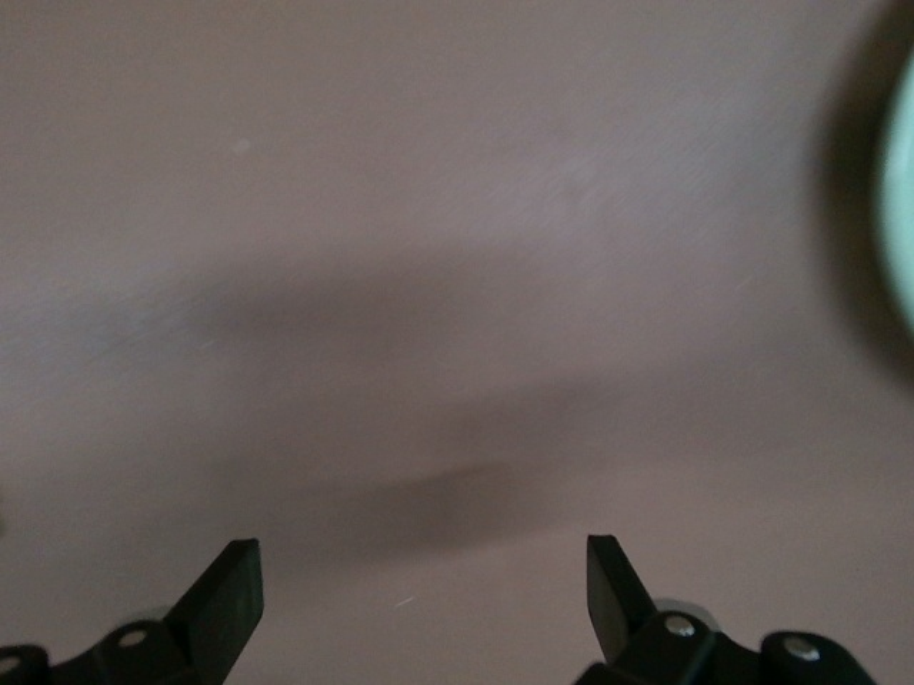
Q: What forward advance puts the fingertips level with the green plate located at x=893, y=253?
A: 1.3 inches
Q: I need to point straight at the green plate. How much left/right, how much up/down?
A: 6.3 inches to the right, 3.5 inches up
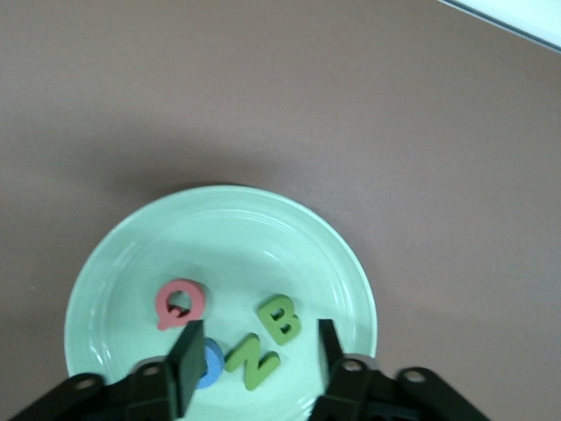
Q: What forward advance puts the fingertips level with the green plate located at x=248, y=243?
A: 2.7 inches
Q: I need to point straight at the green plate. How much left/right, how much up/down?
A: 0.4 inches to the left, 1.2 inches up
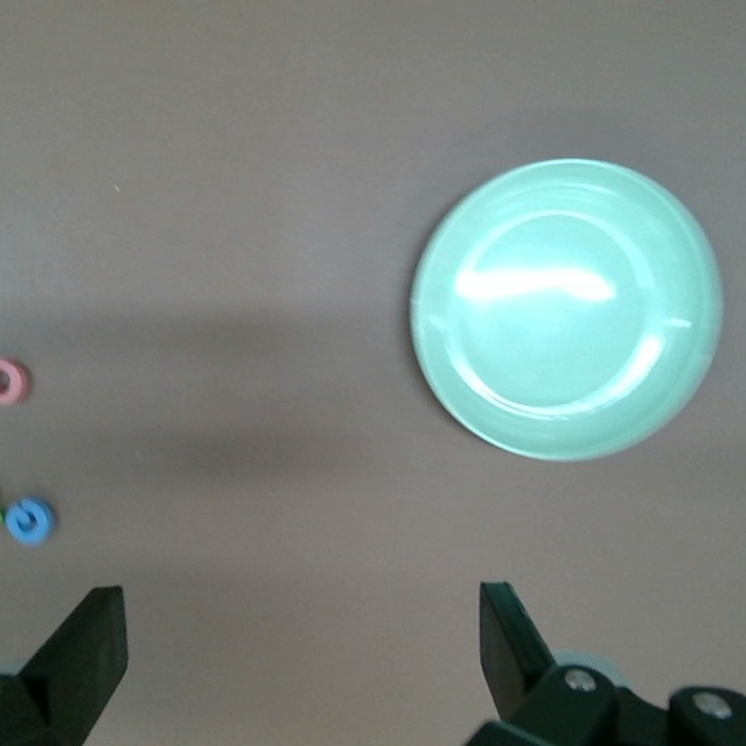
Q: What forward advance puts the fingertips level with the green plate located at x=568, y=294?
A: 10.0 inches
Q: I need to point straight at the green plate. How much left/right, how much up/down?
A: 6.6 inches to the right, 3.4 inches up
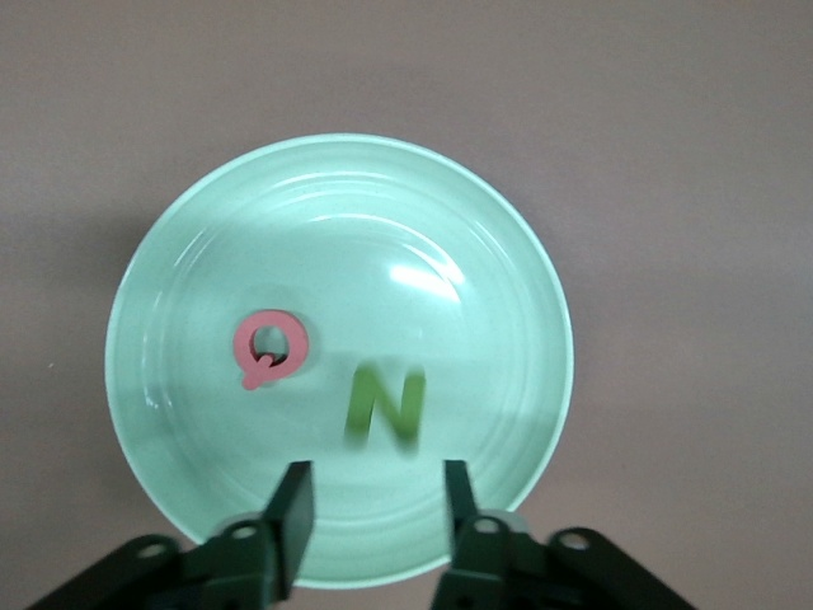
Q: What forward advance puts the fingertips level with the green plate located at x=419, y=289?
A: 2.6 inches
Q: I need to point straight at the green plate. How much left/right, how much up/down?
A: 0.6 inches to the right, 2.4 inches up
